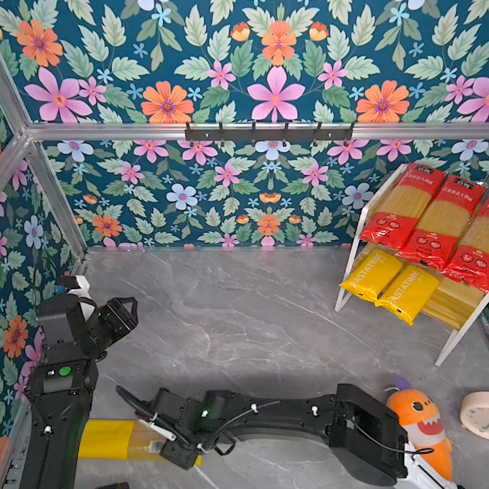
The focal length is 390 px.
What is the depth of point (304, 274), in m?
1.169
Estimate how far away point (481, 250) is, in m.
0.728
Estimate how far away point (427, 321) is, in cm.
88.6
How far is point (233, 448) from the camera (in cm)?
71.6
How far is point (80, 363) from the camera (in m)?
0.564
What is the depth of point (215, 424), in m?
0.605
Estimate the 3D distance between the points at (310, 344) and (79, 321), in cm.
59.5
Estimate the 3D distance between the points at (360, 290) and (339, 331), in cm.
18.5
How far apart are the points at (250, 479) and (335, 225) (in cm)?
75.2
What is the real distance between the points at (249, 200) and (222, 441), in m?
0.715
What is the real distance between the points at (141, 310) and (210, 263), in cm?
25.4
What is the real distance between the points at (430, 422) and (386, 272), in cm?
34.5
